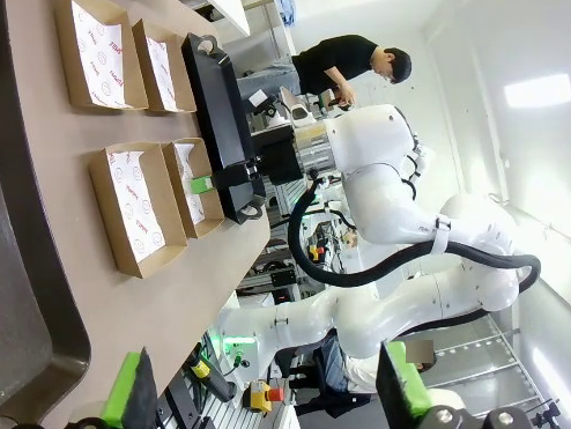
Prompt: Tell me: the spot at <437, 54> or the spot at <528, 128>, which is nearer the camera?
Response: Checking the spot at <437, 54> against the spot at <528, 128>, the one with less depth is the spot at <528, 128>.

